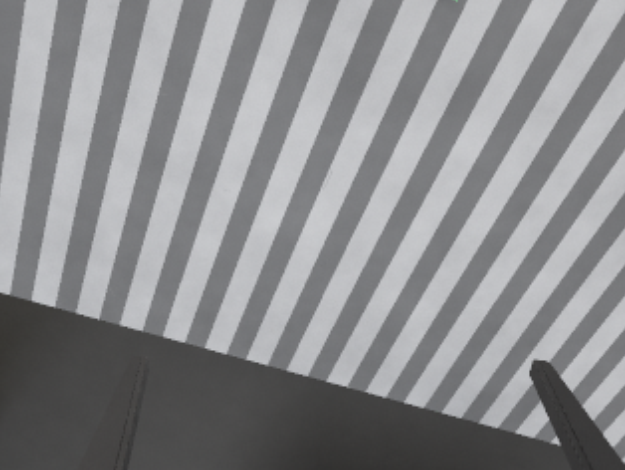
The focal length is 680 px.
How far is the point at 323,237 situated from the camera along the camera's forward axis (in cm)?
44.0

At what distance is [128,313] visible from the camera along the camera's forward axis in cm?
47.4

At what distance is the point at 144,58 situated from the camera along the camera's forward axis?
0.372m

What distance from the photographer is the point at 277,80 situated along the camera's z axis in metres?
0.380

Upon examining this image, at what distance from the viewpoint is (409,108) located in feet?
1.284

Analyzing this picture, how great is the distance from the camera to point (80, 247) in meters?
0.442

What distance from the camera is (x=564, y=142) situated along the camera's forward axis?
405 millimetres

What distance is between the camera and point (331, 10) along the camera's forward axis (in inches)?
14.16
